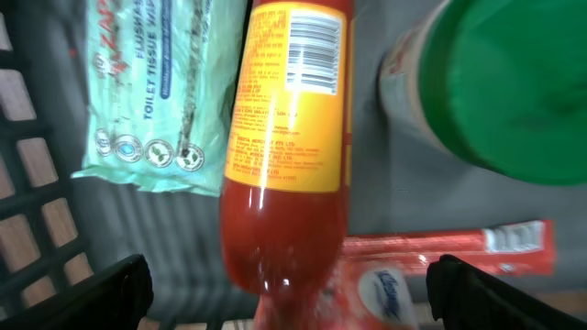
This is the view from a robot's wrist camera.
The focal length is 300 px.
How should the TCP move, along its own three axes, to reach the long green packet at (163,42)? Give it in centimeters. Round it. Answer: 6 centimeters left, 6 centimeters up and 7 centimeters forward.
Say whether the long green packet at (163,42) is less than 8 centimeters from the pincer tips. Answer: No.
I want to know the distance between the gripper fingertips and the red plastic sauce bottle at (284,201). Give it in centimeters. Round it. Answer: 3 centimeters.
